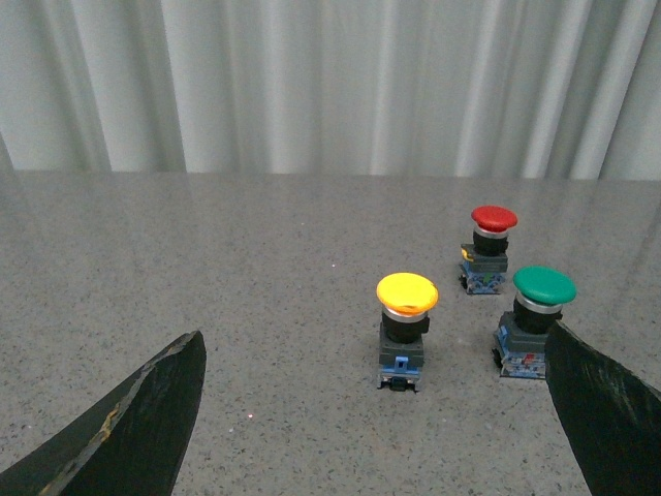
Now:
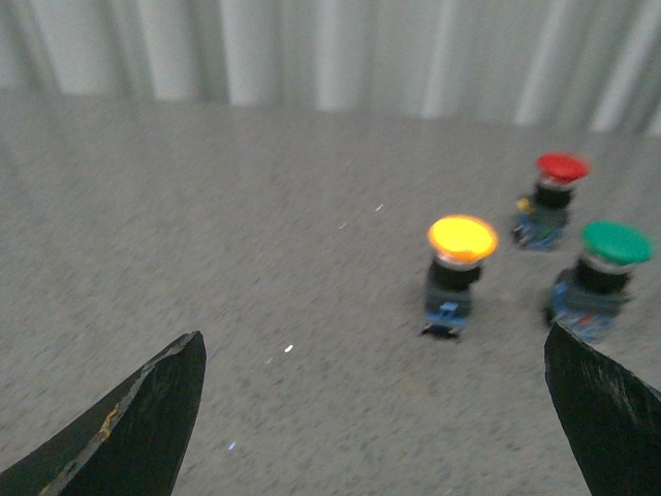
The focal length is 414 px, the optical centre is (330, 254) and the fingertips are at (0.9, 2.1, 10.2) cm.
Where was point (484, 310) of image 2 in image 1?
[439, 357]
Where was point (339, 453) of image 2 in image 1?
out of view
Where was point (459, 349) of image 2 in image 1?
[417, 399]
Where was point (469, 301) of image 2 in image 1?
[423, 350]
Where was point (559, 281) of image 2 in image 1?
[503, 324]
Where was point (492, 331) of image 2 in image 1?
[447, 377]
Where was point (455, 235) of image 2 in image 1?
[401, 291]
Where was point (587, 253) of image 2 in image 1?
[522, 296]
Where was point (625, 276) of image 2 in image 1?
[559, 314]
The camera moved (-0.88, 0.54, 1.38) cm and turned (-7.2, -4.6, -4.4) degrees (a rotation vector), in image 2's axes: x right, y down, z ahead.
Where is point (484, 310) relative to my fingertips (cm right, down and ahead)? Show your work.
Match in image 1: (439, 357)
Lens distortion: small
Corrected for the turn = (439, 357) rotated by (7.2, 4.6, 4.4) degrees = (466, 314)
Parallax in x = 466 − 484 = -18 px
Pixels from centre = 466 − 330 = 136 px
Depth = (focal length × move right − pixels from centre × move ahead) ÷ parallax = (414 × (-0.88) − 136 × 1.38) ÷ (-18) = (-364.32 − 187.68) ÷ (-18) = -552 ÷ (-18) = 30.7 cm
Right of the camera ≈ 11.6 cm
Down from the camera ≈ 4.2 cm
From the fingertips = (right, down, depth) − fingertips = (11.6, 4.2, 30.7) − (0.9, 2.1, 10.2) = (10.7, 2.1, 20.5) cm
Between the fingers? no
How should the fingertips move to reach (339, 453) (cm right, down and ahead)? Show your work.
Match in image 1: out of view, so can't triangulate
Estimated depth ≈ 21.3 cm
Right of the camera = (x − centre x) × depth ÷ focal length = (339 − 330) × 21.3 ÷ 414 = 0.5 cm
Down from the camera = (y − centre y) × depth ÷ focal length = (453 − 254) × 21.3 ÷ 414 = 10.2 cm
From the fingertips = (right, down, depth) − fingertips = (0.5, 10.2, 21.3) − (0.9, 2.1, 10.2) = (-0.4, 8.1, 11.1) cm
Between the fingers? no
